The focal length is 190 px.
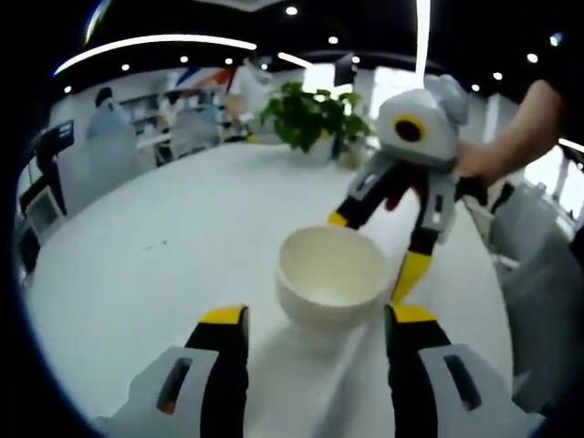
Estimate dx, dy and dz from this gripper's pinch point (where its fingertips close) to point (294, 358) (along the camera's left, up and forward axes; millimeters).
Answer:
(15, -82, 35)

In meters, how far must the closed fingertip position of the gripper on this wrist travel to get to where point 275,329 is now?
0.095

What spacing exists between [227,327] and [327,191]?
0.438 m

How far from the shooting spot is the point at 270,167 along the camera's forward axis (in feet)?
2.084

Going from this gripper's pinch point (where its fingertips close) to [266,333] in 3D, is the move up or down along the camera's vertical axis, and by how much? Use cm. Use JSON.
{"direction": "down", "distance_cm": 6.5}

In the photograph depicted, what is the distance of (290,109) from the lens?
532mm

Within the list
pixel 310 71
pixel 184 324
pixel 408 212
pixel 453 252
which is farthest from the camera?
pixel 310 71

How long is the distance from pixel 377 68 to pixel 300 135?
16.330 ft

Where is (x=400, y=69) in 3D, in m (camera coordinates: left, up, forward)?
(-2.188, 3.826, 3.287)

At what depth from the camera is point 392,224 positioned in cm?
37.8

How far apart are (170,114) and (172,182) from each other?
433.3 cm

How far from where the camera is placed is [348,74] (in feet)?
4.911

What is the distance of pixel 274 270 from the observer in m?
0.258

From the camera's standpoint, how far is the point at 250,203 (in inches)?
16.21

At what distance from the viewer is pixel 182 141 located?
1.829 meters

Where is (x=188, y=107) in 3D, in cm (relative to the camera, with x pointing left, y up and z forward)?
(291.3, 277.0, 327.6)

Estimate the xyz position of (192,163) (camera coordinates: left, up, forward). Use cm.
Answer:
(50.5, 25.8, 68.7)

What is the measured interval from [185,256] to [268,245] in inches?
5.49

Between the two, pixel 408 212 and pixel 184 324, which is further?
pixel 408 212

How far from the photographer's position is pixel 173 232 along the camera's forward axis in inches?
11.99

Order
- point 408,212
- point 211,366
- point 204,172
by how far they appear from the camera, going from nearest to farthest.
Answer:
point 211,366
point 408,212
point 204,172

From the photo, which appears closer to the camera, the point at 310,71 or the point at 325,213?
the point at 325,213

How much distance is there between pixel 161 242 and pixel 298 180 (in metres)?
0.391

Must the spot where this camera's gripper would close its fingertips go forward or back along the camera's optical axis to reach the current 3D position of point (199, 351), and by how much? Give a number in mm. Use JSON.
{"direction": "back", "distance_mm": 68}

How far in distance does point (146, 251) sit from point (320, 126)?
58.1 cm

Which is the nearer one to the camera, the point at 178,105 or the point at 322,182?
the point at 322,182

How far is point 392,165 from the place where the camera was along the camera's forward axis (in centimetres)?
18.0
